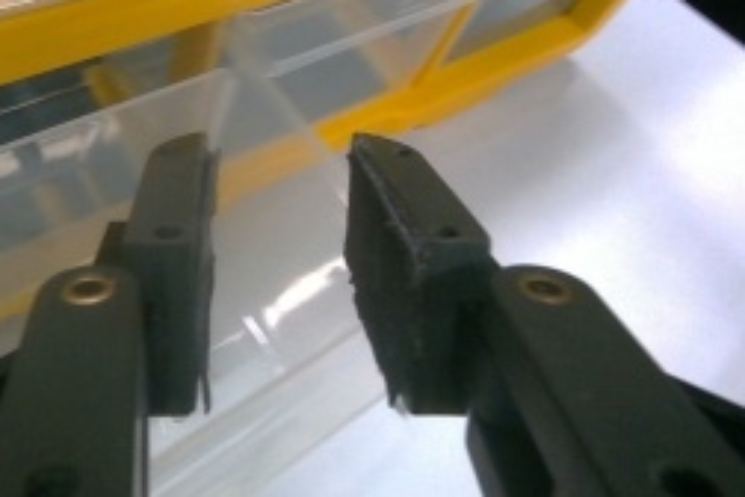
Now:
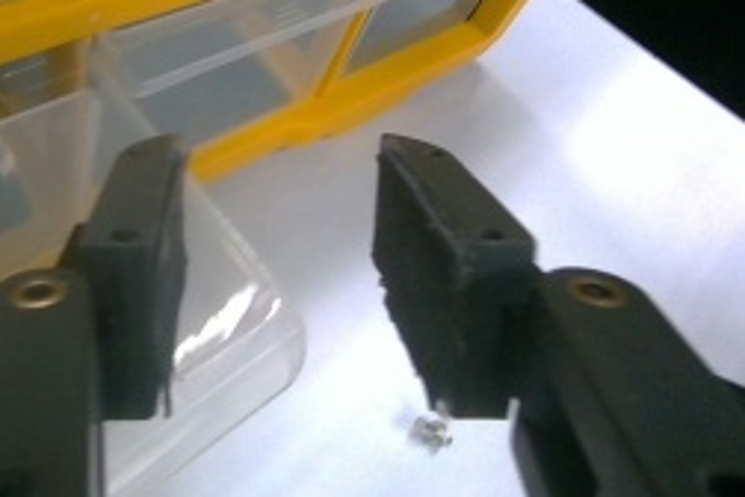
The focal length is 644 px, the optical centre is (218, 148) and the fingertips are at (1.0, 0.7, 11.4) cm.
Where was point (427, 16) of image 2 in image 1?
[523, 11]
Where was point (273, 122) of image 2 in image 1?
[371, 110]
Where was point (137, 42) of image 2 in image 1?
[273, 23]
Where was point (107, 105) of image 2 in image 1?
[242, 83]
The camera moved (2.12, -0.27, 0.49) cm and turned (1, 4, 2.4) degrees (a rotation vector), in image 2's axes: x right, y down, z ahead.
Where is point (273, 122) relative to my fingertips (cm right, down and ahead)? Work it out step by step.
Same point in image 1: (371, 110)
Lens distortion: small
Corrected for the turn = (371, 110) rotated by (-1, -4, -2.4) degrees = (323, 116)
Parallax in x = 323 − 273 = 50 px
Pixels from centre = 323 − 218 = 105 px
Depth = (focal length × move right − pixels from centre × move ahead) / parallax = (644 × 2.12 − 105 × 0.49) / 50 = (1365.28 − 51.45) / 50 = 1313.83 / 50 = 26.3 cm
Right of the camera = (x − centre x) × depth / focal length = (273 − 218) × 26.3 / 644 = 2.2 cm
Down from the camera = (y − centre y) × depth / focal length = (122 − 148) × 26.3 / 644 = -1.1 cm
From the fingertips = (right, down, depth) − fingertips = (2.2, -1.1, 26.3) − (1.0, 0.7, 11.4) = (1.2, -1.8, 14.9) cm
Between the fingers? no
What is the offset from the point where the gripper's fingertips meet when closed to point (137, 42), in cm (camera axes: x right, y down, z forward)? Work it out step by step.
Same point in image 1: (273, 23)
Lens distortion: small
Corrected for the turn = (273, 23) rotated by (-1, -4, -2.4) degrees = (223, 34)
Parallax in x = 223 − 137 = 86 px
Pixels from centre = 223 − 218 = 5 px
Depth = (focal length × move right − pixels from centre × move ahead) / parallax = (644 × 2.12 − 5 × 0.49) / 86 = (1365.28 − 2.45) / 86 = 1362.83 / 86 = 15.8 cm
Right of the camera = (x − centre x) × depth / focal length = (137 − 218) × 15.8 / 644 = -2.0 cm
Down from the camera = (y − centre y) × depth / focal length = (42 − 148) × 15.8 / 644 = -2.6 cm
From the fingertips = (right, down, depth) − fingertips = (-2.0, -2.6, 15.8) − (1.0, 0.7, 11.4) = (-3.0, -3.3, 4.4) cm
Between the fingers? no
